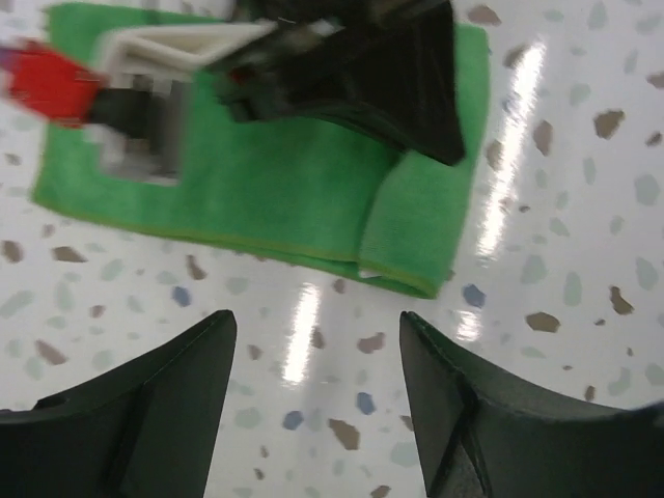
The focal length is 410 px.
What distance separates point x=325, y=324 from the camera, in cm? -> 26.9 cm
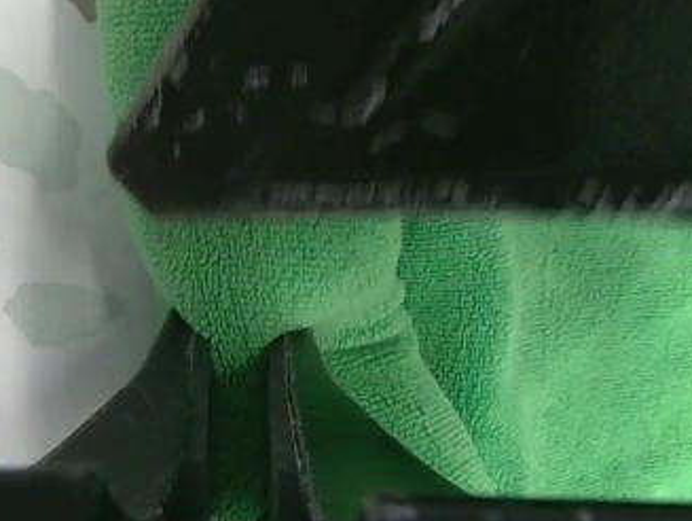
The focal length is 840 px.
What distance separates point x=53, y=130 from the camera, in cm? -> 14.5 cm
